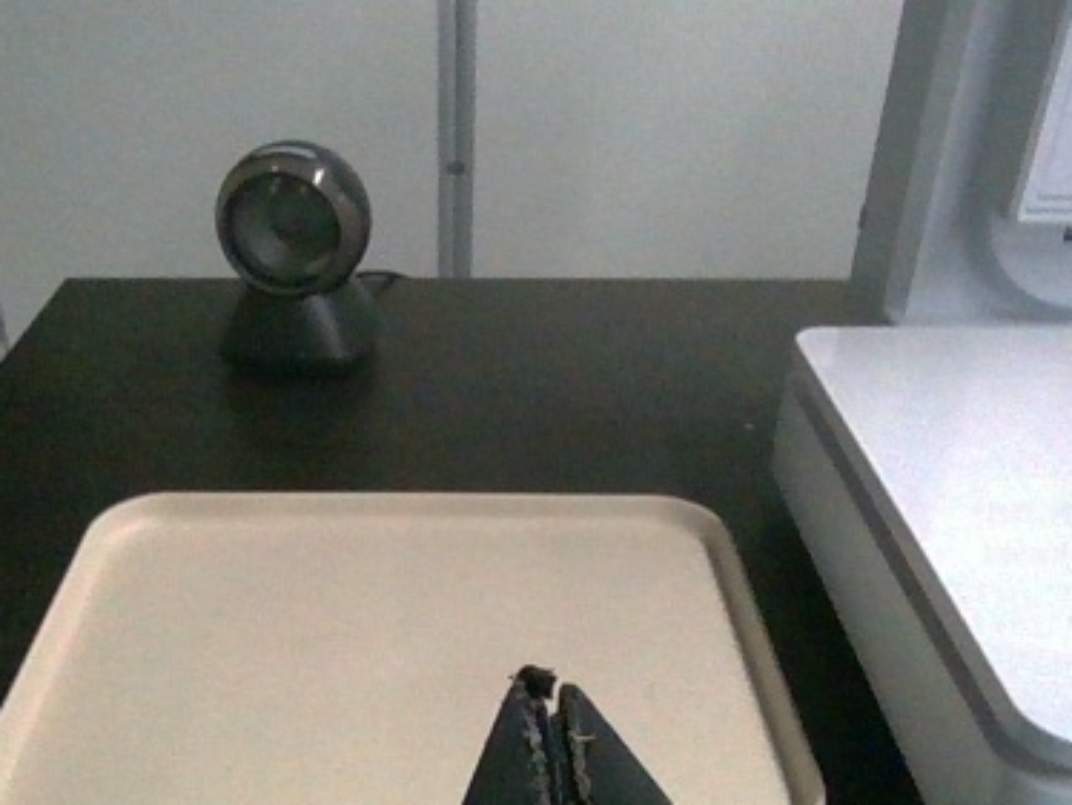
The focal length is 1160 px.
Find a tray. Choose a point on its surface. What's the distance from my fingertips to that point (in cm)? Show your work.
Where the fingertips would meet: at (541, 745), depth ≈ 10.0 cm
Tray: at (268, 674), depth ≈ 46.8 cm
Forward = object depth - fingertip depth = 46.8 - 10.0 = 36.8 cm
Right of the fingertips ≈ -7.9 cm
Down from the fingertips ≈ 5.4 cm
Straight-line distance = √(forward² + right² + down²) = √(36.8² + (-7.9)² + 5.4²) = 38.0 cm
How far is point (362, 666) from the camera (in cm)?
47.3
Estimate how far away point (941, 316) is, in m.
0.620
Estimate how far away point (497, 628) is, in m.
0.491
